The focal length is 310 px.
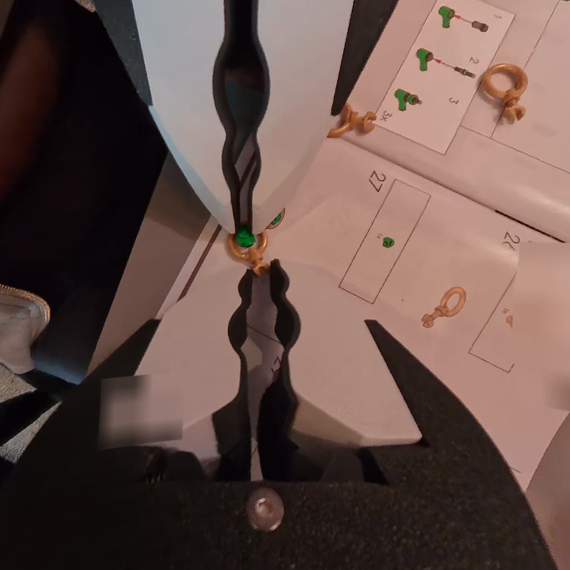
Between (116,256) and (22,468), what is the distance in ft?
0.79

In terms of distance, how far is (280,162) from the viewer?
114 millimetres

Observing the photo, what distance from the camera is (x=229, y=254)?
0.15m

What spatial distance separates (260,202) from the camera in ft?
0.40

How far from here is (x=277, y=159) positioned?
0.372 feet

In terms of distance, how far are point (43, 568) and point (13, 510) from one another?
1.5 cm

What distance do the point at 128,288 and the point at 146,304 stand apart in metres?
0.01

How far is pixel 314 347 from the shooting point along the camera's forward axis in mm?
85

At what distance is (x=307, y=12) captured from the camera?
9.1cm

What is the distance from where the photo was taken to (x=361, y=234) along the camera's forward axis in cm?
14.8

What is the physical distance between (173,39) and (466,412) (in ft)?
0.41

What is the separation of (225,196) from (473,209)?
0.11 meters

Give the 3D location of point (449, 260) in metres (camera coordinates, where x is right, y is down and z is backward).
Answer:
(0.073, -0.011, -0.146)

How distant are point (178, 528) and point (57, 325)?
278 mm

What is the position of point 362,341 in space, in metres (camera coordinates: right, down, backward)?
(0.021, 0.016, -0.087)

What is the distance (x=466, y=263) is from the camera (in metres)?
0.15

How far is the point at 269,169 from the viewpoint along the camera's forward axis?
0.12 metres

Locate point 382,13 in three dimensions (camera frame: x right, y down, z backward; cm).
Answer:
(2.7, -7.6, -9.1)
